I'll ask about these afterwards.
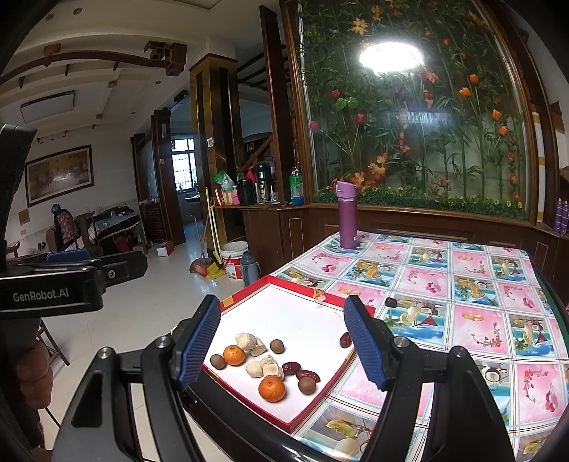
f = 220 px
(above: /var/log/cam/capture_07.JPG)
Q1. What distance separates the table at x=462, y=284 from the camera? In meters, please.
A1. 0.39

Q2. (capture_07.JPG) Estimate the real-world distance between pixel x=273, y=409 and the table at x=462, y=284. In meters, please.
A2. 0.50

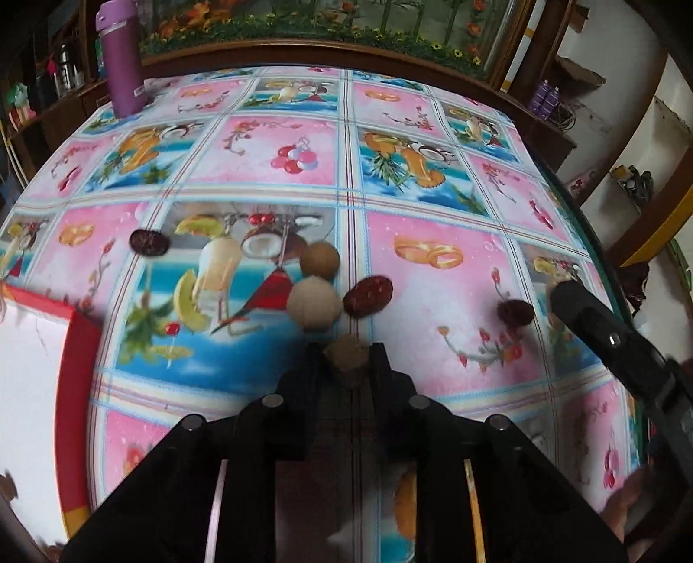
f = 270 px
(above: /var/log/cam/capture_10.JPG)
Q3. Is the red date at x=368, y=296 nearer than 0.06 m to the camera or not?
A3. No

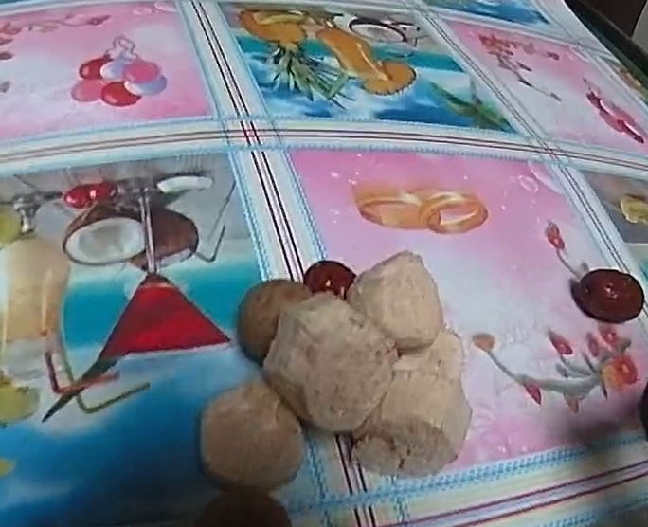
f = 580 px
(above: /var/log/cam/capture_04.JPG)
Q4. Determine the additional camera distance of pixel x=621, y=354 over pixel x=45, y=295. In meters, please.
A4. 0.04

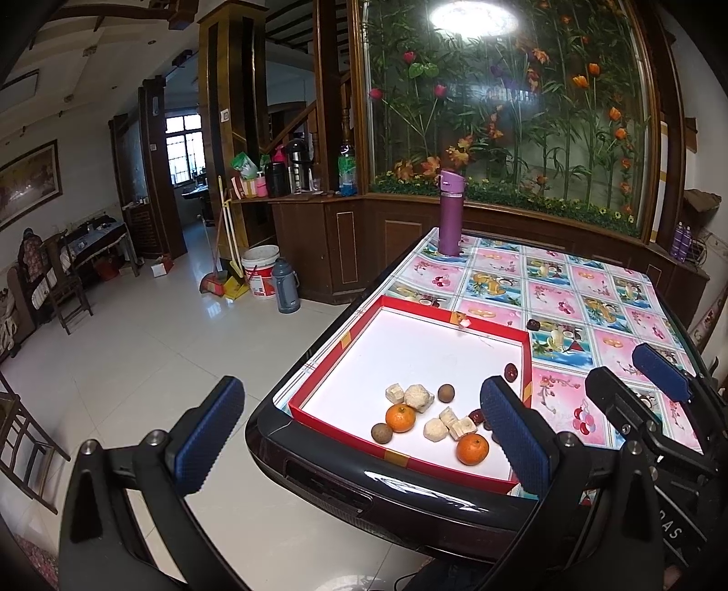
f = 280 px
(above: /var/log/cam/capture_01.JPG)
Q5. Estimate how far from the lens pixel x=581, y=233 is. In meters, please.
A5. 1.12

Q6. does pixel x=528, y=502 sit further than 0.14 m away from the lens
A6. Yes

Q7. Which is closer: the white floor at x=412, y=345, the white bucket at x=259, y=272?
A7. white floor

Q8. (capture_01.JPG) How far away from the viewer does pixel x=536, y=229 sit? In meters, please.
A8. 1.24

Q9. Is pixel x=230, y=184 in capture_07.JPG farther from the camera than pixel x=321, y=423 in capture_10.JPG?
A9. Yes

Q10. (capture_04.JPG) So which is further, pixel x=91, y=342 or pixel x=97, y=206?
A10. pixel x=97, y=206

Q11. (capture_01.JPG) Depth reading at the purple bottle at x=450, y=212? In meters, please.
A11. 0.66

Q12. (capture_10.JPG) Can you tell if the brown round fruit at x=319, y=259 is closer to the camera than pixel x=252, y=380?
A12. No

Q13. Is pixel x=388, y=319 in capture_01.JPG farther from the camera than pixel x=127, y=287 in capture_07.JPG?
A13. No

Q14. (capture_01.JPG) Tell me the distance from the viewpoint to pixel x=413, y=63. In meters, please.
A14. 1.11

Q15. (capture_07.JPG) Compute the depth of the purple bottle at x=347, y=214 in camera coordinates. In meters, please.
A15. 0.68

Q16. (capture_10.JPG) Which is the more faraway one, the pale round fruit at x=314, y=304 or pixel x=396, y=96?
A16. pixel x=396, y=96

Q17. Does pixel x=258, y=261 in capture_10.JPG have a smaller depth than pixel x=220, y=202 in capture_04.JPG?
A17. Yes

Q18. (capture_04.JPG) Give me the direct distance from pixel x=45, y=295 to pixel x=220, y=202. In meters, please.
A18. 0.06

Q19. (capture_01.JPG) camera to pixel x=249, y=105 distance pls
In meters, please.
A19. 1.69

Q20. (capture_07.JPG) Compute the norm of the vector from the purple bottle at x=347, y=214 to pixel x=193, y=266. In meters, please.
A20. 2.17

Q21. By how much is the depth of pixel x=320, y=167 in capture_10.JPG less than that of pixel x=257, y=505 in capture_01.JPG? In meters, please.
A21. 0.56

